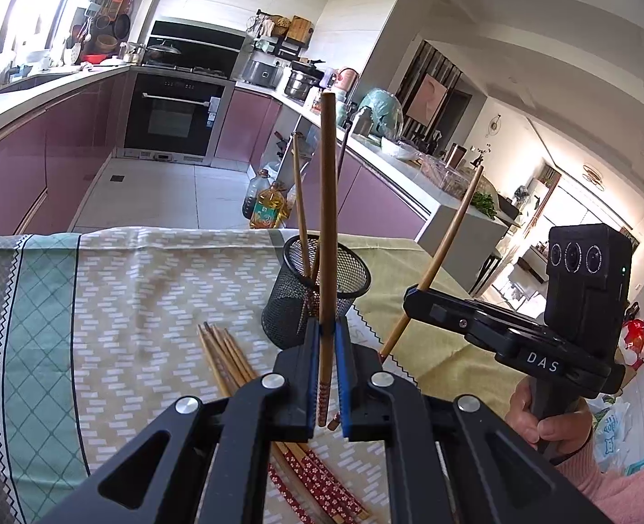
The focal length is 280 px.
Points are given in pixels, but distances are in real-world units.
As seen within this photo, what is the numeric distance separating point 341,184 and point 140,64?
1.997m

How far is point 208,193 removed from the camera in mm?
1889

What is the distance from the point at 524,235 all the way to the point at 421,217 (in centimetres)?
604.8

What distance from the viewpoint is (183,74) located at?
1.584m

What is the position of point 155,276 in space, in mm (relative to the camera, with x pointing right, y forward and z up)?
(-184, 272, -17)

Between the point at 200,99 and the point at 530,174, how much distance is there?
689.7 centimetres

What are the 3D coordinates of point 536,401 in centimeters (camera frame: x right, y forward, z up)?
(14.9, 13.5, -9.9)

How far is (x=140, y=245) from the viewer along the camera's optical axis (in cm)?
28.3

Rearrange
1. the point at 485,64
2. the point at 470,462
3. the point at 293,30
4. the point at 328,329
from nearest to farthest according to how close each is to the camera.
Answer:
1. the point at 470,462
2. the point at 328,329
3. the point at 293,30
4. the point at 485,64

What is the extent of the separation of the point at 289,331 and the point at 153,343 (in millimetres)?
134

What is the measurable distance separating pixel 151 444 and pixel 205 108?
7.769 ft

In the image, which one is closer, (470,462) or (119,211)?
(470,462)

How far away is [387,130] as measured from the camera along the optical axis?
1.590m

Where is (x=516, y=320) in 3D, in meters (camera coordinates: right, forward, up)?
(0.147, 0.173, -0.045)

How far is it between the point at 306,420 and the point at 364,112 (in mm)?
1489

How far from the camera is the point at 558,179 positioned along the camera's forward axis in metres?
4.866

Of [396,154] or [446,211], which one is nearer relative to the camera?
[446,211]

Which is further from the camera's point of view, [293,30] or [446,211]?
[293,30]

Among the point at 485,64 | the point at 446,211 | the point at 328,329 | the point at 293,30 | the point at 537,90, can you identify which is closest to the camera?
the point at 328,329

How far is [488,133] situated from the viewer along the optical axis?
391.5cm

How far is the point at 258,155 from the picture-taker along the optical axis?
7.270 ft

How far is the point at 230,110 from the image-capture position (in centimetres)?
195.7

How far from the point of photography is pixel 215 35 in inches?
68.25
